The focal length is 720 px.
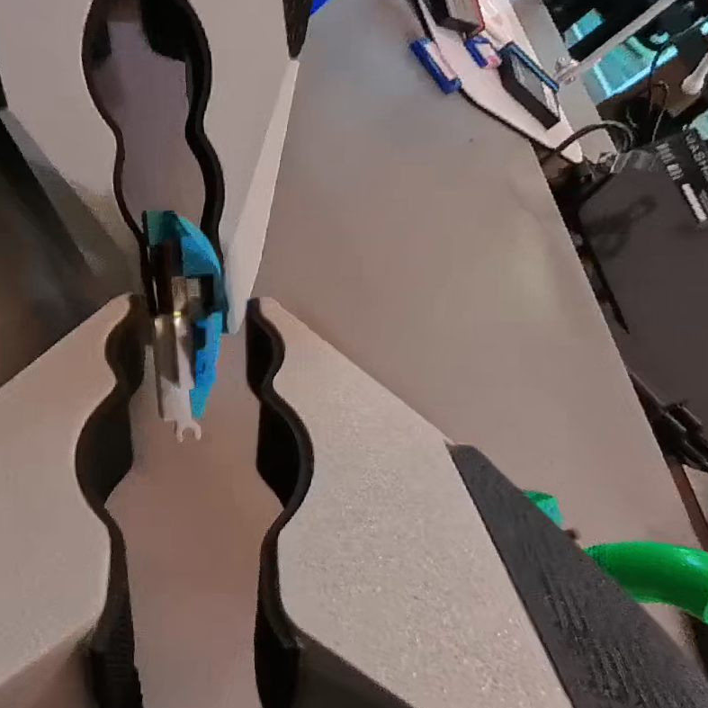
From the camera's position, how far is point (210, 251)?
0.152 m

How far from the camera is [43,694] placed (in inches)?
2.42

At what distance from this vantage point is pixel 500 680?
0.070 meters

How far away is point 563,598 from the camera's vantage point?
8.0 cm

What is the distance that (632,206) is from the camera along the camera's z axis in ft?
1.939

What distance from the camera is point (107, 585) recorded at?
0.071 m

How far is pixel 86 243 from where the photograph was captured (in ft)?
0.529
